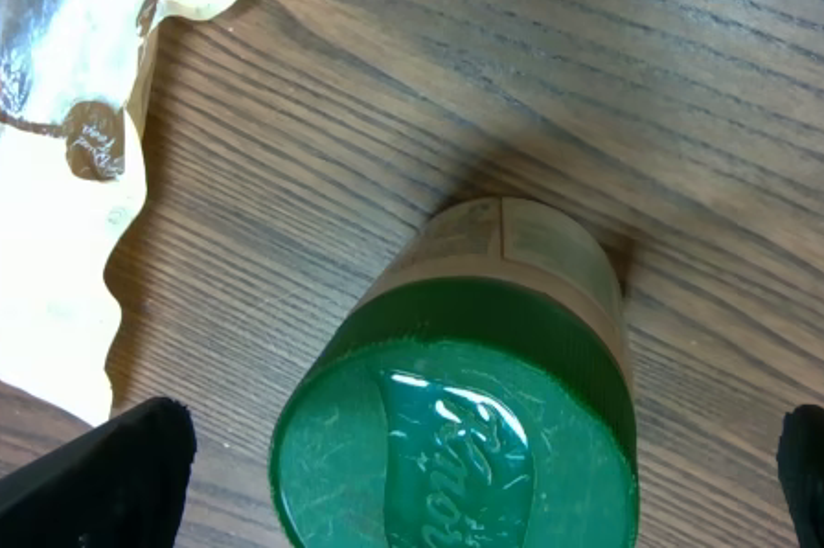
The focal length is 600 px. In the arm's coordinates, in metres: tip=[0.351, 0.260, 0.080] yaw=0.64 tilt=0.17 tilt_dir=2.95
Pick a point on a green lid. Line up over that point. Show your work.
Green lid: pixel (455, 436)
Spot straight below the gripper: (496, 428)
Offset right in the picture ≈ -0.007 m
Offset up in the picture ≈ -0.002 m
Picture right, in the arm's axes = (cos(yaw), sin(yaw)) = (cos(0.64), sin(0.64)) = (0.802, 0.597)
Picture up, in the arm's axes = (-sin(yaw), cos(yaw)) = (-0.597, 0.802)
Move = offset right · picture right + offset up · picture up = -0.007 · (0.802, 0.597) + (-0.002) · (-0.597, 0.802) = (-0.004, -0.006) m
Goal = tip + move = (0.351, 0.260) + (-0.004, -0.006) = (0.347, 0.254) m
Length of the move = √((-0.004)² + (-0.006)²) = 0.007 m
Lined up to begin with (within 0.02 m)? 0.007 < 0.02, so yes
